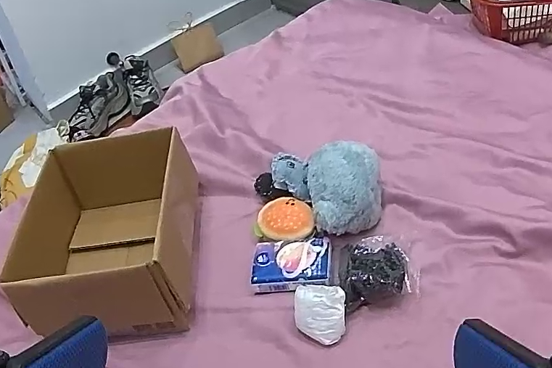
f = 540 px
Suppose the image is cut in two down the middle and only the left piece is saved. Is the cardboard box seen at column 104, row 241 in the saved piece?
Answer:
yes
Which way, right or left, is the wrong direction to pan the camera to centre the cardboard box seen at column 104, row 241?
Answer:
right
